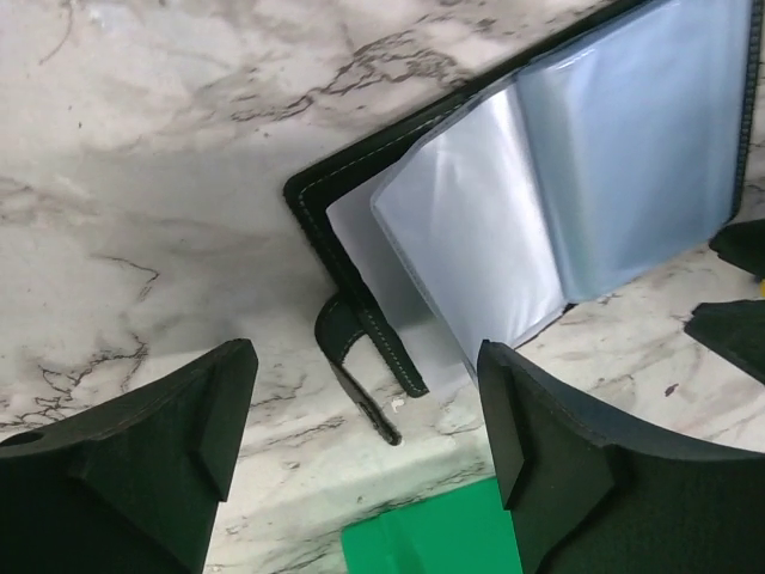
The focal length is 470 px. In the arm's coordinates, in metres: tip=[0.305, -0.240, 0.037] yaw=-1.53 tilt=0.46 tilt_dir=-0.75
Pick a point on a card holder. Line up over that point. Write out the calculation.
Card holder: pixel (516, 226)
Going straight down, the gripper lands at: (348, 318)
Offset right in the image ≈ 0.057 m
Offset up in the image ≈ 0.031 m
Image right, in the arm's axes = (cos(yaw), sin(yaw)) = (cos(-1.53), sin(-1.53)) = (0.041, -0.999)
Image up, in the arm's axes = (-sin(yaw), cos(yaw)) = (0.999, 0.041)
Move = offset right × image right + offset up × image up = 0.057 × (0.041, -0.999) + 0.031 × (0.999, 0.041) = (0.033, -0.056) m
Goal = tip + move = (0.305, -0.240) + (0.033, -0.056) = (0.338, -0.296) m
Distance to move = √(0.033² + (-0.056)²) = 0.065 m
Lined up already (within 0.02 m)? 0.065 ≥ 0.02, so no
